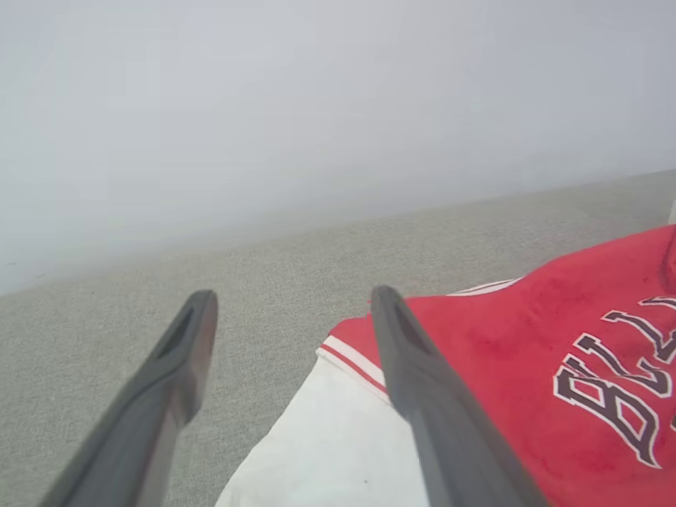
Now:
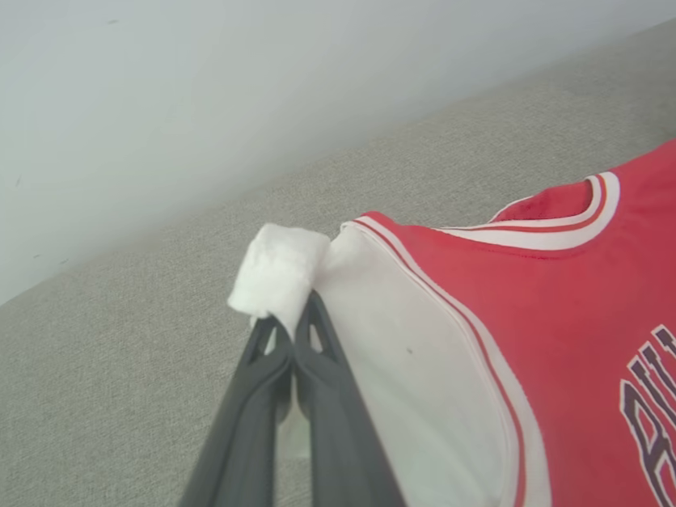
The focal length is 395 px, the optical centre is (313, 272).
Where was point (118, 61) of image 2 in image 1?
[159, 94]
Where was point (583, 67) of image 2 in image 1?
[596, 194]
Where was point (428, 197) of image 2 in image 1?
[447, 285]
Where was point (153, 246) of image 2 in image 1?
[148, 279]
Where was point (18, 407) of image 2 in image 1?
out of view
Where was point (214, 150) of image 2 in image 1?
[229, 199]
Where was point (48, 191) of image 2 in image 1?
[48, 201]
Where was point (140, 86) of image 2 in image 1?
[174, 122]
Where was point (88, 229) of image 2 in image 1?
[77, 248]
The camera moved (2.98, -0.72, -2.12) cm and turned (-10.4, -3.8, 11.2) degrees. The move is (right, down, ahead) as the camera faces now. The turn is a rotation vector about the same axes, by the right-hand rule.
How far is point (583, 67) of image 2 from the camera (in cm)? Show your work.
Match in image 1: (596, 194)
Lens distortion: too large to triangulate
Depth by eye ~ 41.6 cm
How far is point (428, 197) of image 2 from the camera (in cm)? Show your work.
Match in image 1: (447, 285)
Lens distortion: small
With the camera's turn undone = (447, 285) rotated by (10.4, 3.8, -11.2) degrees = (472, 182)
Disparity in x = 472 - 428 = 44 px
Pixels from centre = 472 - 313 = 159 px
Depth = (focal length * move right - pixels from centre * move ahead) / disparity = (395 * 2.98 - 159 * (-2.12)) / 44 = (1177.1 - (-337.08)) / 44 = 1514.18 / 44 = 34.4 cm
